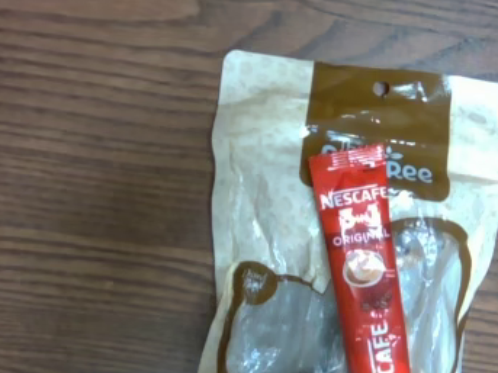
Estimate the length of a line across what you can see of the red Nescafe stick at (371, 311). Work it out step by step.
Real size: about 2.7 cm
Opposite edges: (342, 316), (401, 308)
Size in the image = sqrt((401 - 342)^2 + (316 - 308)^2) = 60 px
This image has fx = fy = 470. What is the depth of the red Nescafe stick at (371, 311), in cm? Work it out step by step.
Distance = focal length * real size / size in the image = 470 * 2.7 / 60 = 21.1 cm
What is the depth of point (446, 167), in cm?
22.2
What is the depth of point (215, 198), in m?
0.23
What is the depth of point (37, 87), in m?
0.23
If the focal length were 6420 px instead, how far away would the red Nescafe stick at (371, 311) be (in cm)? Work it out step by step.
Distance = focal length * real size / size in the image = 6420 * 2.7 / 60 = 288.9 cm
